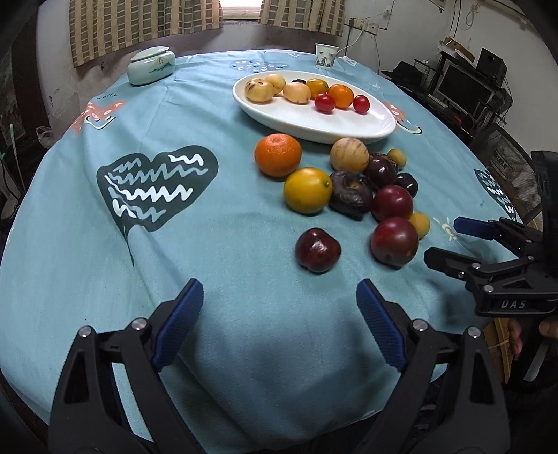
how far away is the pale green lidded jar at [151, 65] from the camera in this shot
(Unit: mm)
347 millimetres
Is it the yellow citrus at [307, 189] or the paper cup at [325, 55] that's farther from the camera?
the paper cup
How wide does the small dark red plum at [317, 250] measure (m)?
0.032 metres
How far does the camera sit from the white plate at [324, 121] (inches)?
11.3 inches
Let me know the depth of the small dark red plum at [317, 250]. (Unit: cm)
14.3 centimetres
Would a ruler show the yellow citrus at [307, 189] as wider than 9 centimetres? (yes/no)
no
